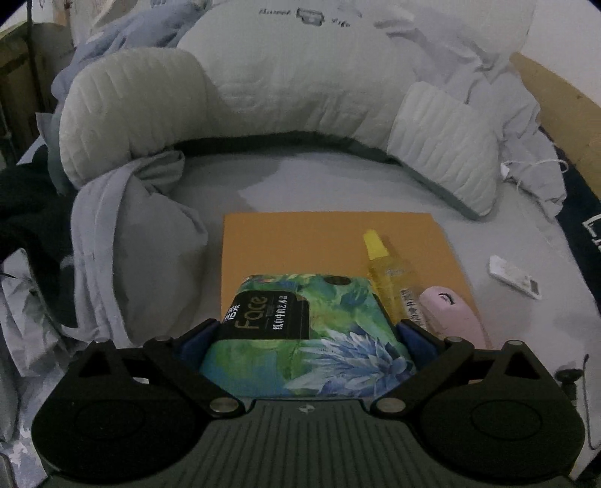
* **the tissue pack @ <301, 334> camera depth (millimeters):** 120
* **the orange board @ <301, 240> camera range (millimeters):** 314
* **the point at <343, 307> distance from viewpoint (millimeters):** 143
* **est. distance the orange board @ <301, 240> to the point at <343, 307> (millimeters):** 179
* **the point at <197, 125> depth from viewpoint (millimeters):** 360
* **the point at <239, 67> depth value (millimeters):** 325
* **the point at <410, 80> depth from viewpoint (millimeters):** 396
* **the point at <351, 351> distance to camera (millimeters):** 112
